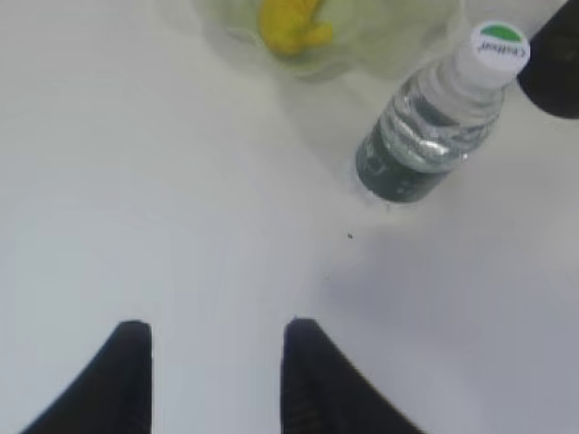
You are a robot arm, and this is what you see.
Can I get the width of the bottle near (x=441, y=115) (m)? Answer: Maybe 0.057 m.
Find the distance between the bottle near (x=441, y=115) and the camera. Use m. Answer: 0.364 m.
